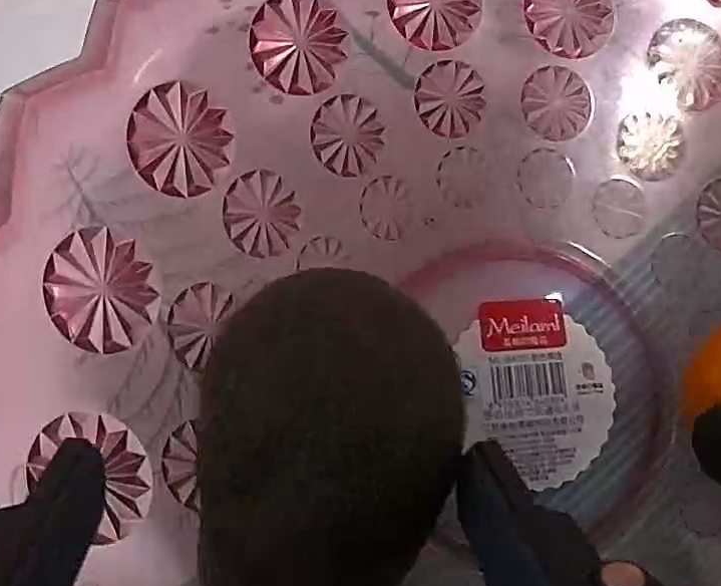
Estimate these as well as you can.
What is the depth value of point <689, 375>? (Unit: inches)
Somewhere near 5.6 inches.
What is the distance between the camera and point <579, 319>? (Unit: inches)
It's 7.1 inches away.
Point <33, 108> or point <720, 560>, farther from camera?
I think point <720, 560>.
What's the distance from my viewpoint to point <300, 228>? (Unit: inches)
It's 6.6 inches away.
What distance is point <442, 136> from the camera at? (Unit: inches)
7.1 inches.
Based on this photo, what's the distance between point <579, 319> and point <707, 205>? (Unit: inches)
Just about 2.3 inches.
